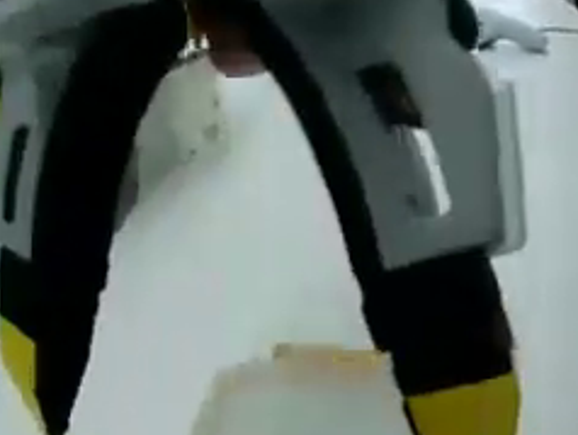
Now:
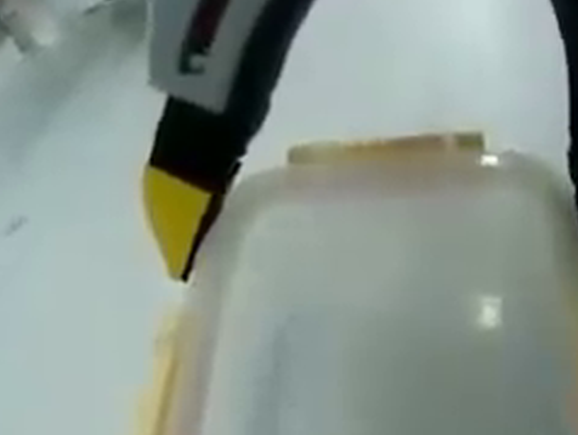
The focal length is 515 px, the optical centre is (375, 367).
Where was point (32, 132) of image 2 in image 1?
out of view
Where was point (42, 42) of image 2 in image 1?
hidden
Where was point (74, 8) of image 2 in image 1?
hidden
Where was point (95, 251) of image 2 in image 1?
out of view
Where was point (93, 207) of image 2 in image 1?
out of view
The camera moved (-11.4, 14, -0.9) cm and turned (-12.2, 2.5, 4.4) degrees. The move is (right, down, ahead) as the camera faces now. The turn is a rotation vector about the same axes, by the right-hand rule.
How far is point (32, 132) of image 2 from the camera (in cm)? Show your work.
In image 1: out of view, so can't triangulate
Depth ≈ 37.3 cm
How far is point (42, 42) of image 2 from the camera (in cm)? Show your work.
In image 1: hidden, so can't triangulate
Depth ≈ 51.5 cm
